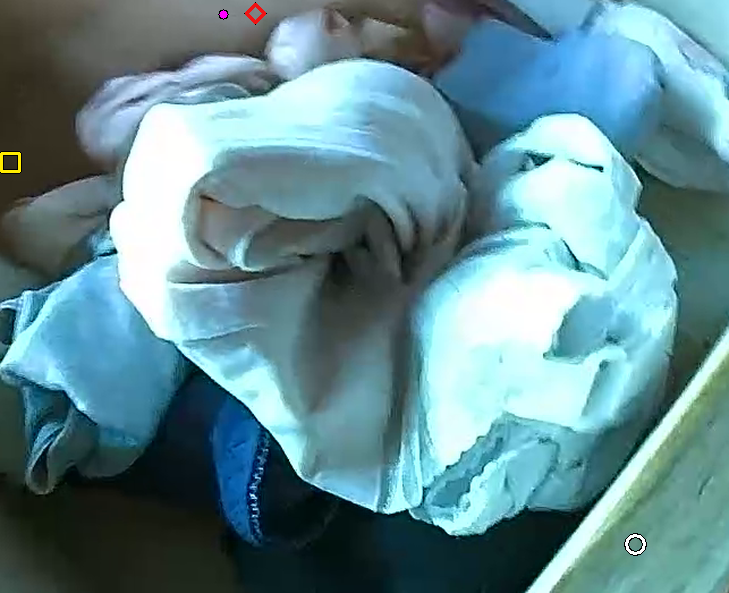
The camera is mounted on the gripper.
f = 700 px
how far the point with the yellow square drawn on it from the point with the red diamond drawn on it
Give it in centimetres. 13.7 centimeters
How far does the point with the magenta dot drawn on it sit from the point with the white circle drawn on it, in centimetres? 32.4 centimeters
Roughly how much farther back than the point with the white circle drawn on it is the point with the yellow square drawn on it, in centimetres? 22.0 centimeters
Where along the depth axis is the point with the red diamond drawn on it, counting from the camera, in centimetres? 33.1 centimeters
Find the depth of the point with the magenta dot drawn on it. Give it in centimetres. 33.3 centimeters
